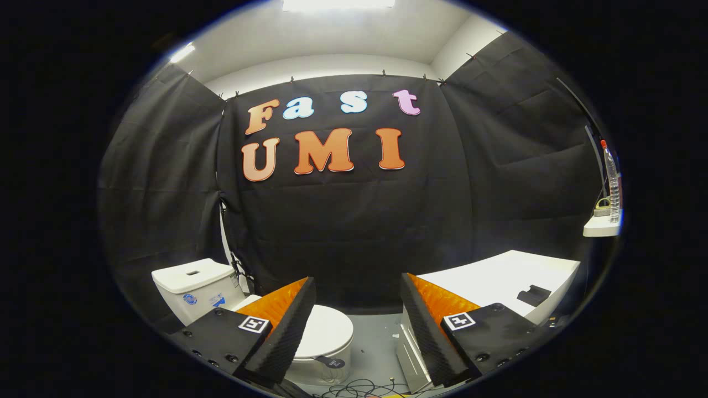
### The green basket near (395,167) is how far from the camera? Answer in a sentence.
I can't tell, because I don't see any green basket.

